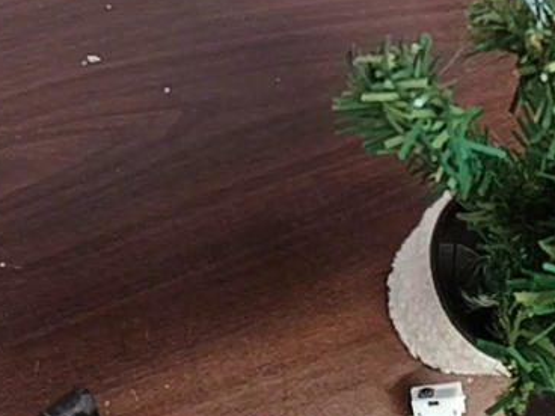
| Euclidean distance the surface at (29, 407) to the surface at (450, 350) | 8.1 inches |
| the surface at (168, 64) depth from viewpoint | 12.3 inches |
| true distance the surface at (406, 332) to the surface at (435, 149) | 6.0 inches |
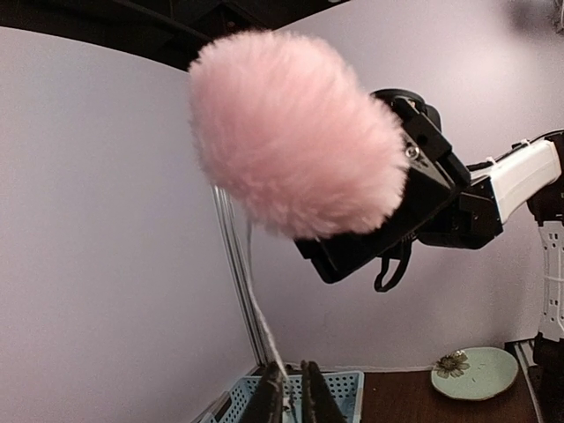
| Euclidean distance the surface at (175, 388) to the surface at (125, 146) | 22.8 inches |
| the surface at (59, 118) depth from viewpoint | 18.1 inches |
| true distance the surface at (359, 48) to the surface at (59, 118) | 27.6 inches |
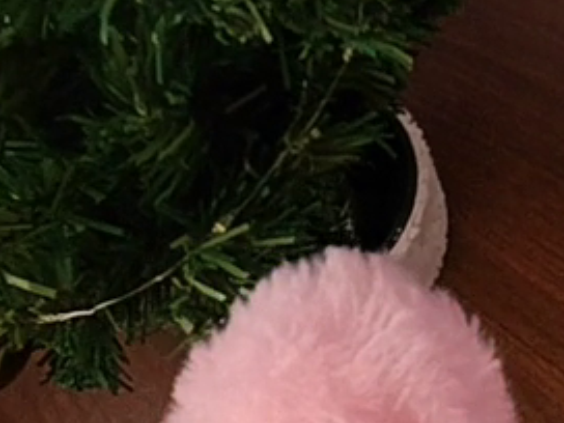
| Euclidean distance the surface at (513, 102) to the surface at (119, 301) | 9.5 inches |
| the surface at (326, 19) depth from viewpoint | 5.8 inches |
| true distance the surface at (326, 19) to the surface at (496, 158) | 8.0 inches |
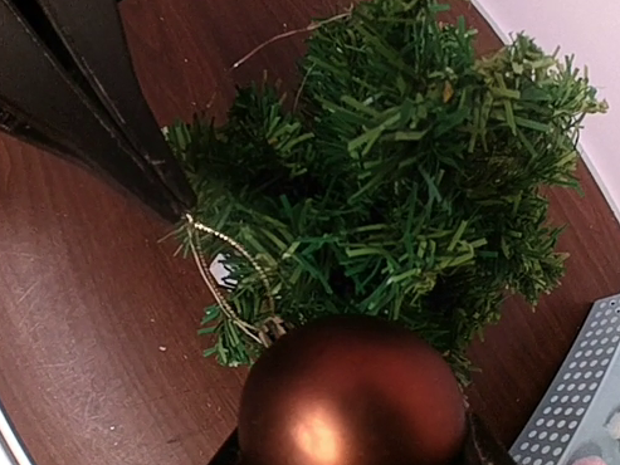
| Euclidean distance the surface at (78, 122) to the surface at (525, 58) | 4.7 inches |
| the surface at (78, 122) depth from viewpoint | 3.3 inches |
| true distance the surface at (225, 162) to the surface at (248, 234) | 1.5 inches |
